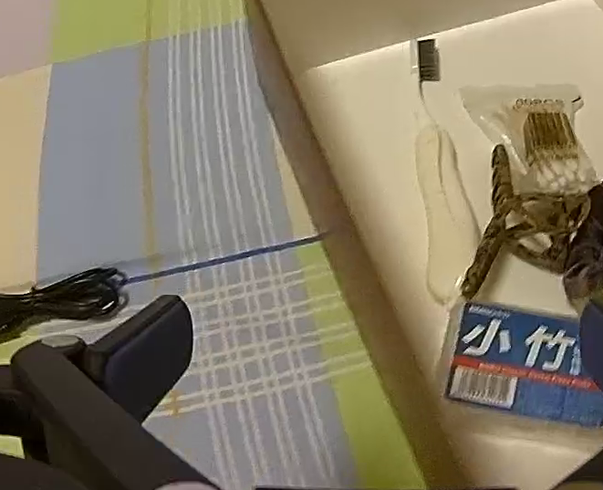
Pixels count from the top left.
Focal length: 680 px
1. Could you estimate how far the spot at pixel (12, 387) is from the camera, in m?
The camera is 0.092 meters from the spot at pixel (12, 387).
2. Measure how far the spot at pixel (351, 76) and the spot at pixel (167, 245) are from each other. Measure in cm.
Around 15.2 centimeters.
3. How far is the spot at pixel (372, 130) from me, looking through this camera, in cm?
38.9 centimeters or so.
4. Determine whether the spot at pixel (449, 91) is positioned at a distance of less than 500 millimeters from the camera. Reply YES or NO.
YES.
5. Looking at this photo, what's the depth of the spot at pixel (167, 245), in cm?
The depth is 36.8 centimeters.
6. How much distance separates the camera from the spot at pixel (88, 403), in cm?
It's 8.4 centimeters away.
